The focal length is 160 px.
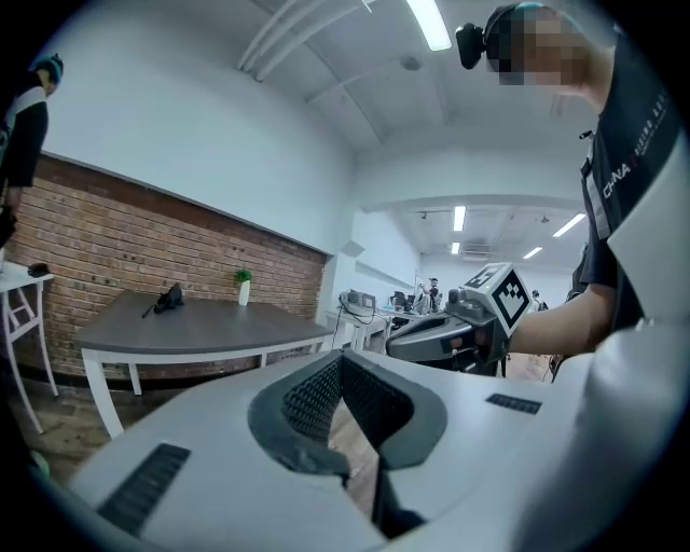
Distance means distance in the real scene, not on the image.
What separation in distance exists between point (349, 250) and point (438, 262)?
4935mm

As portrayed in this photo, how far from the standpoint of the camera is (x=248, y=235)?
129.4 cm

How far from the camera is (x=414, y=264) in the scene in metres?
5.498

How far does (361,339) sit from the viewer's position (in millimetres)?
1551

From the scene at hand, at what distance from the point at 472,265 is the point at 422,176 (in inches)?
202.43

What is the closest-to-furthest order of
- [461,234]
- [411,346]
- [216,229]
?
[411,346] → [216,229] → [461,234]

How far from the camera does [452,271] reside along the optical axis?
535.2cm

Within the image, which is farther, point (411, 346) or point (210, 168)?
point (210, 168)

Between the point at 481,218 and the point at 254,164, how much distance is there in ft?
15.982

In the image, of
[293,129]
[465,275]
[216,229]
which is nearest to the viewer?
[216,229]

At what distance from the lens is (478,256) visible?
495.0 cm

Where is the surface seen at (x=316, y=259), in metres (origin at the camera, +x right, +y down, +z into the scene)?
(-0.354, -0.167, 2.024)

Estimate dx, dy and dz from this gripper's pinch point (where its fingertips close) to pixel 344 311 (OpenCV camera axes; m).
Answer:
(-0.009, 0.368, 1.638)

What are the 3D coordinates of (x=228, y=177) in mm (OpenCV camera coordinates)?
(-877, -719, 970)

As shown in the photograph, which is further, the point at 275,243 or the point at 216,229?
the point at 275,243

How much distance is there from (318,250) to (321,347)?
3.904 ft

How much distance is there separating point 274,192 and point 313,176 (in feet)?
1.932

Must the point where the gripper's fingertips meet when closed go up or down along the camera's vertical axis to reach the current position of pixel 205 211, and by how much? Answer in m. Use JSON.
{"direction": "up", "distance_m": 0.515}

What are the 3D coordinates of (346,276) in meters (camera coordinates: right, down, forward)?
(0.028, 0.055, 2.227)

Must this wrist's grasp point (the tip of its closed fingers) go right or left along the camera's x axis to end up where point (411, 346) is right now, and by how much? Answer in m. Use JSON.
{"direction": "right", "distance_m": 0.070}

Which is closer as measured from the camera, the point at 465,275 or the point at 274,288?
the point at 274,288

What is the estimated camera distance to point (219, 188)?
3.067ft

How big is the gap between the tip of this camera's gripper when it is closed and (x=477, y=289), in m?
0.176

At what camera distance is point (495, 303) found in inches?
5.83

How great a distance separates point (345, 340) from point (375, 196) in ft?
6.977

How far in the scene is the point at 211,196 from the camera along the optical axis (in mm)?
901

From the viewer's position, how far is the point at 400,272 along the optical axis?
4429 mm
